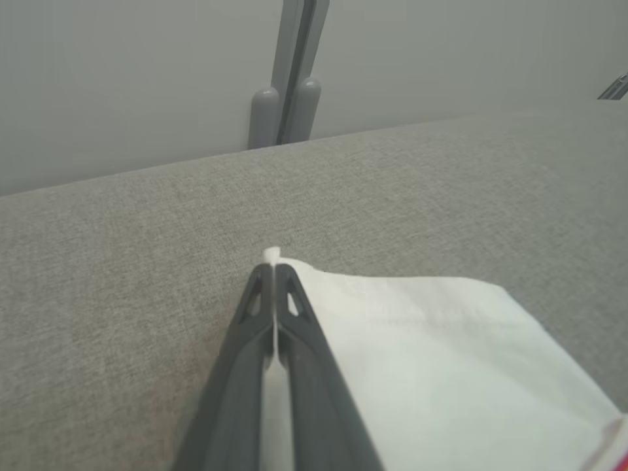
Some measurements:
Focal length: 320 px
Input: camera to pixel (251, 189) distance pls
[A] 24.3 centimeters
[B] 15.9 centimeters
Output: B
Input: Guess how far pixel (309, 277) is from the lens.
[A] 6.2 centimeters
[B] 2.9 centimeters
[C] 13.1 centimeters
[D] 1.4 centimeters
Output: C
Input: Q: distance between pixel (164, 243) and pixel (21, 281)?
[A] 7.4 centimeters
[B] 5.1 centimeters
Output: B
Input: Pixel (21, 281) — depth?
[A] 2.1 centimeters
[B] 1.0 centimeters
[C] 4.6 centimeters
[D] 9.9 centimeters
Output: D
Input: Determine whether pixel (164, 243) is positioned at a distance of less than 19 centimeters from the camera.
[A] No
[B] Yes
Output: B
Input: Work out how far pixel (222, 193) is from the camera's viewpoint.
[A] 15.2 centimeters
[B] 9.2 centimeters
Output: A
Input: What's the camera's distance to pixel (182, 258)?
[A] 25.7 centimeters
[B] 54.4 centimeters
[C] 12.2 centimeters
[D] 5.7 centimeters
Output: C
